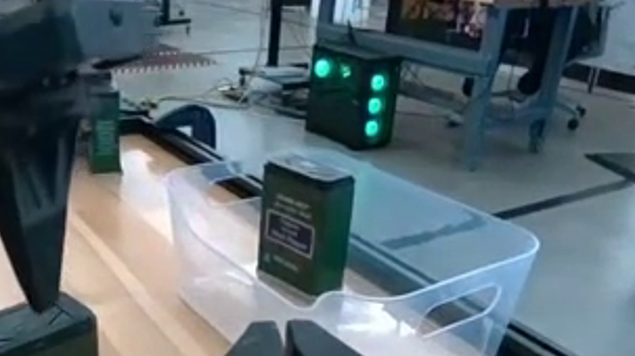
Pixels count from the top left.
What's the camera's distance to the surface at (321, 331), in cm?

Roughly 10.0 cm.

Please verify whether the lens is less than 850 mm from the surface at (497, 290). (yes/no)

Yes.

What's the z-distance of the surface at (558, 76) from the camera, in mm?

Roughly 3871 mm.

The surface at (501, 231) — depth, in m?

Roughly 0.397 m.

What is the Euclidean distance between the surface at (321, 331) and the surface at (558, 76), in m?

Roughly 4.005 m.

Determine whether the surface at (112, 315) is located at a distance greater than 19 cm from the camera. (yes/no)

Yes.

